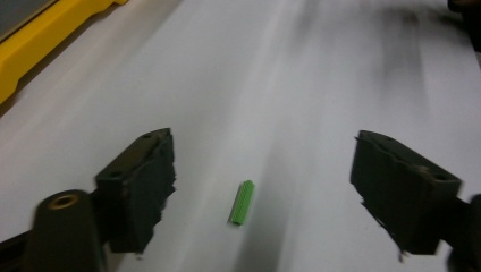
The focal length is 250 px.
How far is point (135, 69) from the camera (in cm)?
17.9
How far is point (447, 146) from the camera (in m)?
0.184
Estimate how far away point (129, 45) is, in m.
0.190
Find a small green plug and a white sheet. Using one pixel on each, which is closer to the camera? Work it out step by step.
Small green plug: at (242, 203), depth ≈ 13.6 cm
White sheet: at (295, 85), depth ≈ 19.3 cm
Depths: 13.6 < 19.3
Closer to the camera: small green plug
